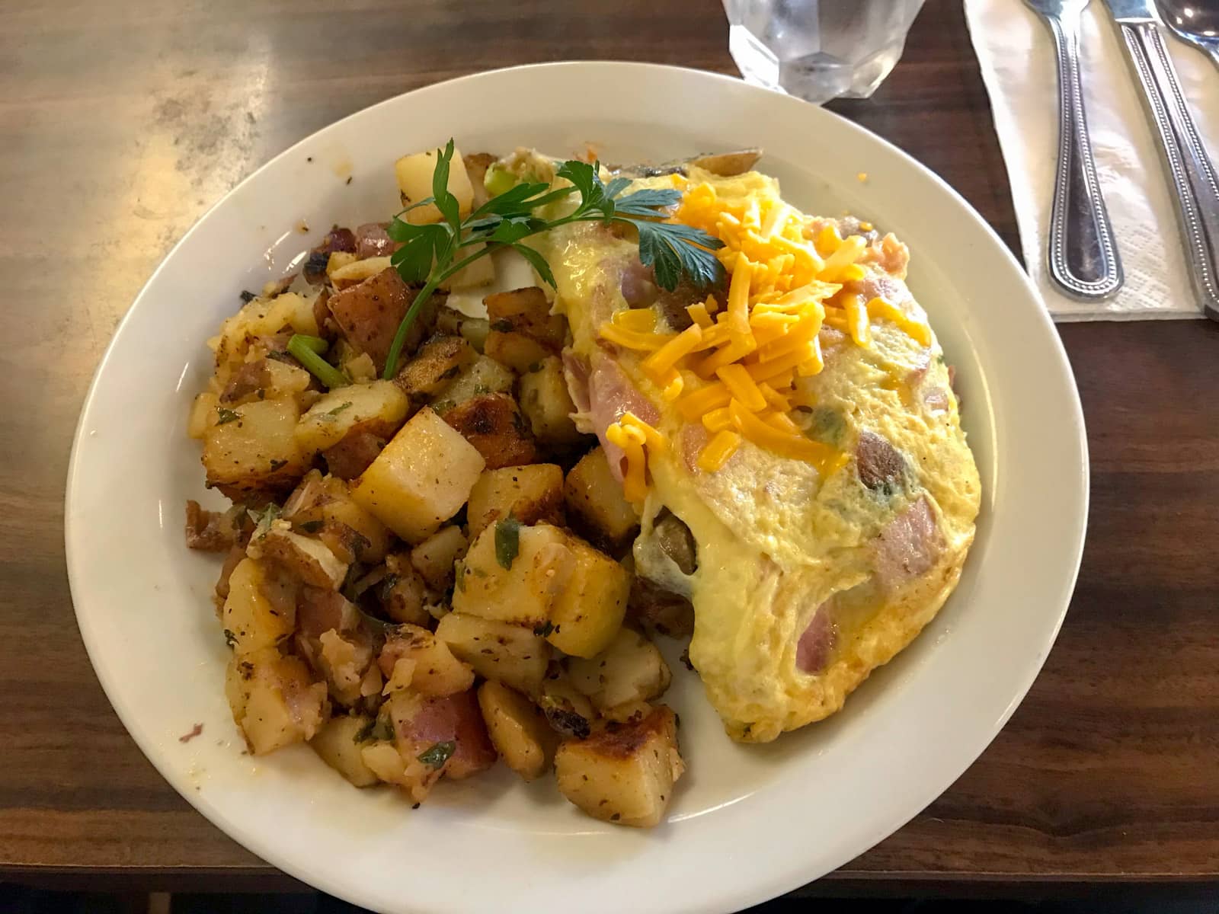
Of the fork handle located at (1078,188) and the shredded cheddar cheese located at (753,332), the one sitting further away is the fork handle.
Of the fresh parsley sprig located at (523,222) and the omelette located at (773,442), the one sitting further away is the fresh parsley sprig.
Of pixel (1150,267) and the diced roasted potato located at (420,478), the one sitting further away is pixel (1150,267).
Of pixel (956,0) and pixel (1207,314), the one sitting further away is pixel (956,0).
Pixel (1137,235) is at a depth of 36 cm.
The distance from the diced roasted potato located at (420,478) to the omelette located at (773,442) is 10 cm.
